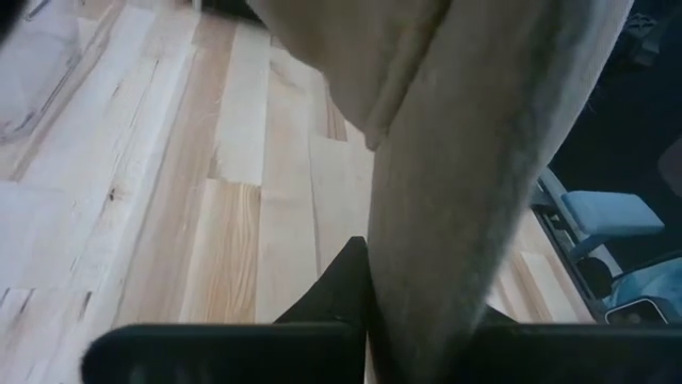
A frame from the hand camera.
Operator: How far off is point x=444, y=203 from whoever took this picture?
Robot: Looks like 61 mm.
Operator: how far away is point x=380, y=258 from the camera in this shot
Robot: Point x=380, y=258 sits about 79 mm away.
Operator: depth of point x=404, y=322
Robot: Estimated at 71 mm.
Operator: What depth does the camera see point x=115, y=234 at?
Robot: Point x=115, y=234 sits about 221 mm away.
